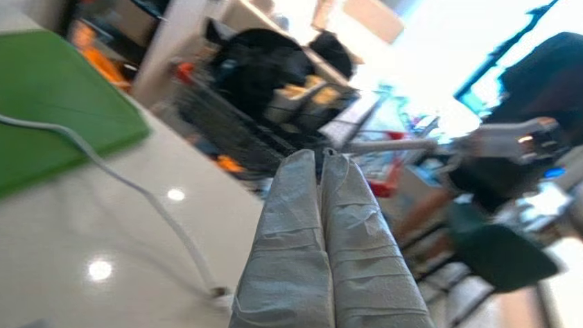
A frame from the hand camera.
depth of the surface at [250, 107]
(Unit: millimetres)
around 1441 millimetres
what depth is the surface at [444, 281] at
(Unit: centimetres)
around 266.4 centimetres
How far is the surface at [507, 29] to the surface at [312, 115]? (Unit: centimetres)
around 363.9 centimetres
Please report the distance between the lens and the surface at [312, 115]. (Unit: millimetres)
around 1485 millimetres
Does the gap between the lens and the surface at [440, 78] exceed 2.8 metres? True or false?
true
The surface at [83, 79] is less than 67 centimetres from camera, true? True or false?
false
